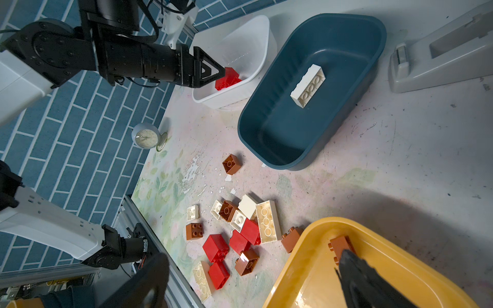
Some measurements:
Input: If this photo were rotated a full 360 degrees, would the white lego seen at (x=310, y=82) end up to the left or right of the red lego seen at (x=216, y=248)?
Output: Right.
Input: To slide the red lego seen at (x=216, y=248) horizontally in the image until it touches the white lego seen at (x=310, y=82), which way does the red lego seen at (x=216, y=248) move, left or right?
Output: Right.
